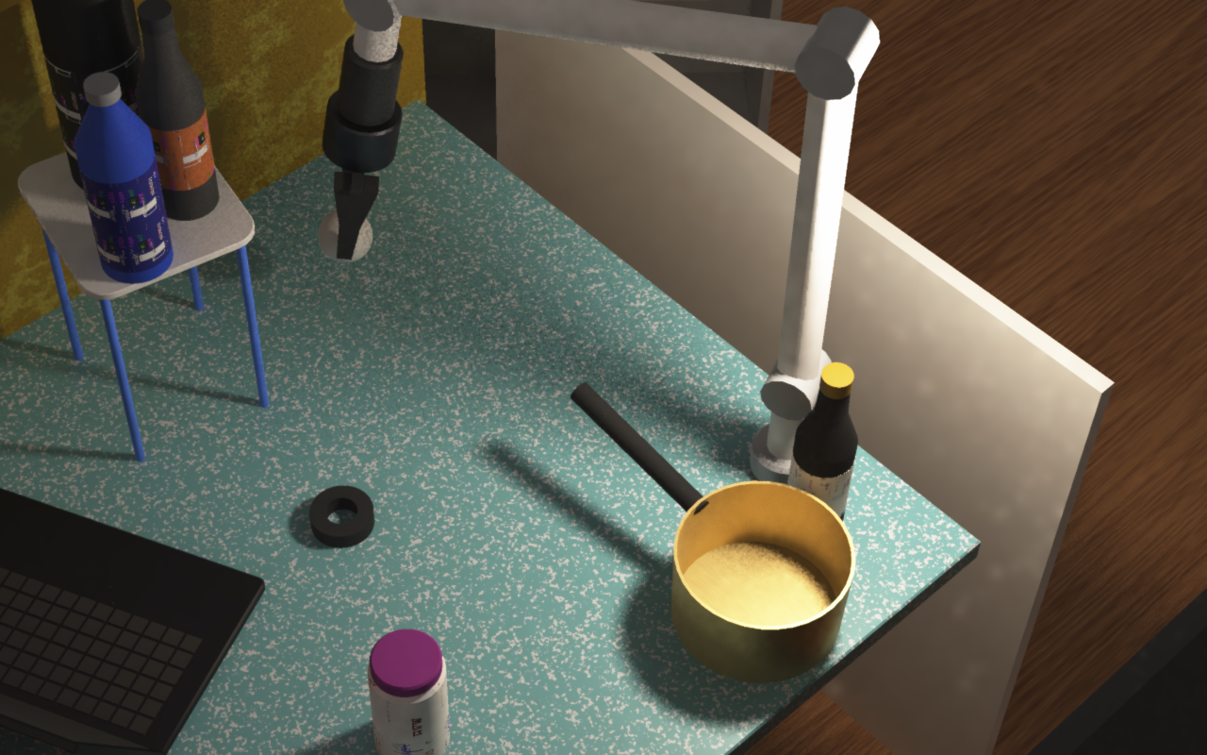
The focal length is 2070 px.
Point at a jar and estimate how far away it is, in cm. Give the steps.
Pixel: (408, 695)
Opposite edges: (369, 694), (446, 690)
Apparent span = √((446 - 369)² + (694 - 690)²) = 77 px
Actual span ≈ 6.6 cm
Depth = focal length × actual span / apparent span = 2070 × 6.6 / 77 = 177.4 cm
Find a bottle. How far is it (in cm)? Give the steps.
Pixel: (827, 442)
Opposite edges: (796, 433), (857, 445)
Apparent span = √((857 - 796)² + (445 - 433)²) = 62 px
Actual span ≈ 5.8 cm
Depth = focal length × actual span / apparent span = 2070 × 5.8 / 62 = 193.6 cm
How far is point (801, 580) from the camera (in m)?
2.030
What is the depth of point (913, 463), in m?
2.344
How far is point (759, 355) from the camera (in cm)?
246.8
